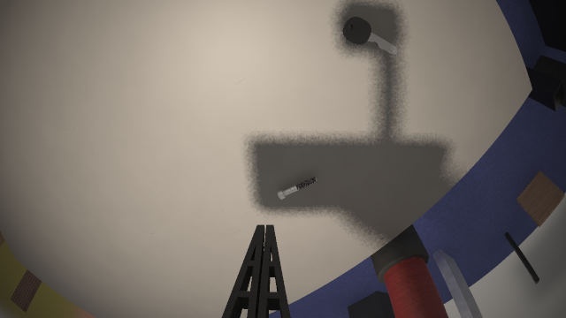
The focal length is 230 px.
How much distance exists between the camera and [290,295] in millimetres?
358

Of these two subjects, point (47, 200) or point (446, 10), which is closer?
point (446, 10)

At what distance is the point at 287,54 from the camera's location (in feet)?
0.553

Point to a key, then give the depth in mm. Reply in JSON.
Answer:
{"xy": [365, 34], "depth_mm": 156}

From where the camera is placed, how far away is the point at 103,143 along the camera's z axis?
8.01 inches

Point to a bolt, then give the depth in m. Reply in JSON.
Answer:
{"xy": [295, 187], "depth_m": 0.226}

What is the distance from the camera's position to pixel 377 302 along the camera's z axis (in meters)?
2.112

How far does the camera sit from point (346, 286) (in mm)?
2102

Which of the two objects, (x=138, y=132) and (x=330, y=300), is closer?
(x=138, y=132)

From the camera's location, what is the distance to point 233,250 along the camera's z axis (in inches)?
11.32

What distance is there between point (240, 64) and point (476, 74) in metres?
0.232

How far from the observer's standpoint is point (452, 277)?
1557 mm

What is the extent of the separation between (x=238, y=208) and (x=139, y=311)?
0.558m

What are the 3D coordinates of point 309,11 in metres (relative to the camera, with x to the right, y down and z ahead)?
(0.020, -0.112, 0.151)

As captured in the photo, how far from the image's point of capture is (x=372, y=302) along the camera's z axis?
7.083 feet

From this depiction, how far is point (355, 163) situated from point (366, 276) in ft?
7.494

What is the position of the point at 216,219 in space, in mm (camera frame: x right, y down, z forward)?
(-78, 71, 257)

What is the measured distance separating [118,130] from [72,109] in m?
0.073
